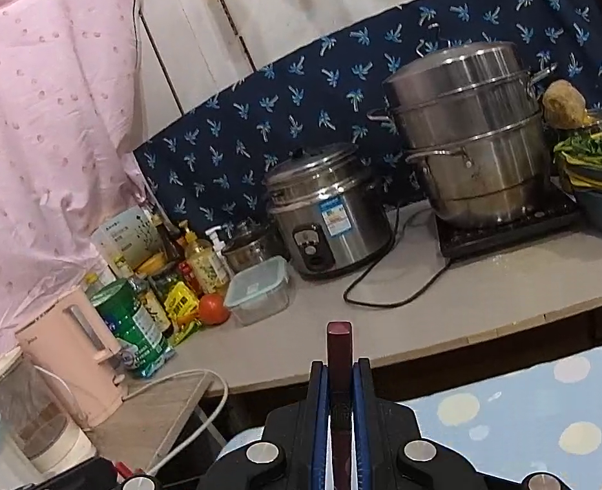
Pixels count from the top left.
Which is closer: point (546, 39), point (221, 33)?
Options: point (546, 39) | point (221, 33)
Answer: point (546, 39)
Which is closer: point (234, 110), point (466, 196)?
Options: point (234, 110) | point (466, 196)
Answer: point (466, 196)
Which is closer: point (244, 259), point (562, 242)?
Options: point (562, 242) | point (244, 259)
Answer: point (562, 242)
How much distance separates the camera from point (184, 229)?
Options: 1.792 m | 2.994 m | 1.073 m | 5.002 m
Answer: 1.073 m
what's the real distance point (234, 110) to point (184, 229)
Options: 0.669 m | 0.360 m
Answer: 0.360 m
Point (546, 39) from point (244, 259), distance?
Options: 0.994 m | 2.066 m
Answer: 0.994 m
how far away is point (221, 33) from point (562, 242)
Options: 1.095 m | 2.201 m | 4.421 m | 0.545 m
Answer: 1.095 m
